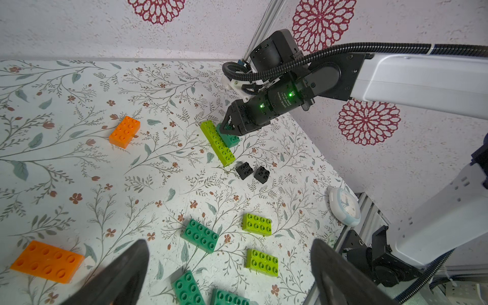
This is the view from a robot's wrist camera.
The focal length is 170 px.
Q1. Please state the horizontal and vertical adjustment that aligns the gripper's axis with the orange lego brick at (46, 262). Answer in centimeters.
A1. left 24.2 centimeters, then down 13.4 centimeters

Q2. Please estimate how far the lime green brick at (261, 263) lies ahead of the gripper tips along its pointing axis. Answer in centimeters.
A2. approx. 14.3 centimeters

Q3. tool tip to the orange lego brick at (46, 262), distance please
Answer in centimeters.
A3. approx. 28.7 centimeters

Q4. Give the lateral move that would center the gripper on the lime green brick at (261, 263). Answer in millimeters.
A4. right 58 millimeters

